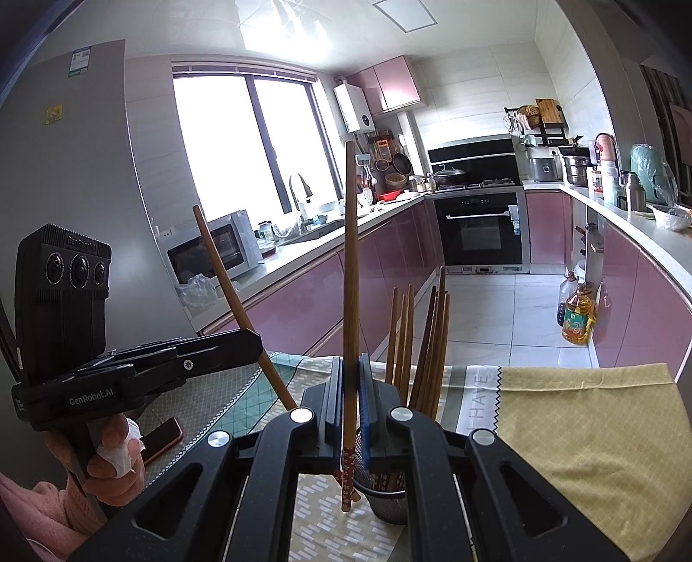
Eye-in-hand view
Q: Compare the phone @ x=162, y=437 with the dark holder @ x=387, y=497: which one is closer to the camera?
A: The dark holder, it seems.
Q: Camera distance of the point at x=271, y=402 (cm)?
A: 42.5 centimeters from the camera.
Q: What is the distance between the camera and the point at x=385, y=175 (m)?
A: Roughly 2.593 meters.
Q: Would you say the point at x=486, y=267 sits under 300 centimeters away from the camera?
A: Yep.
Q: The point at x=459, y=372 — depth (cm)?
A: Its depth is about 35.3 centimeters.
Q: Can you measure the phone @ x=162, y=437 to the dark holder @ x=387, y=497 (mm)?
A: 457 millimeters or so.
